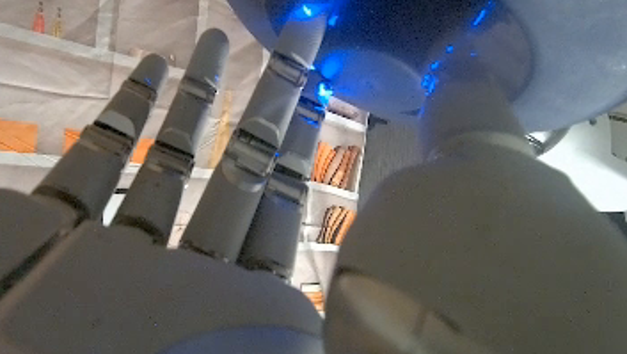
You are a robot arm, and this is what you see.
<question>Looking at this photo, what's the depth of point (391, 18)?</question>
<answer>The distance from the camera to point (391, 18) is 12.6 centimetres.</answer>
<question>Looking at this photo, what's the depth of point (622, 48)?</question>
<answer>The distance from the camera to point (622, 48) is 12.5 centimetres.</answer>
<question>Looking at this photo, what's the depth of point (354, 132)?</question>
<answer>The distance from the camera to point (354, 132) is 105.7 centimetres.</answer>
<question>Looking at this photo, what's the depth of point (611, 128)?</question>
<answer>The distance from the camera to point (611, 128) is 40.0 centimetres.</answer>
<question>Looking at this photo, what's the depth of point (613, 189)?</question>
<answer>The distance from the camera to point (613, 189) is 40.0 centimetres.</answer>
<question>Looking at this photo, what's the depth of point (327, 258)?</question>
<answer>The distance from the camera to point (327, 258) is 103.5 centimetres.</answer>
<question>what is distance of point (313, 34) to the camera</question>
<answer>Looking through the camera, point (313, 34) is about 13.0 centimetres away.</answer>
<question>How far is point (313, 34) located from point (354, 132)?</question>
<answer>As the crow flies, point (313, 34) to point (354, 132) is 93.4 centimetres.</answer>
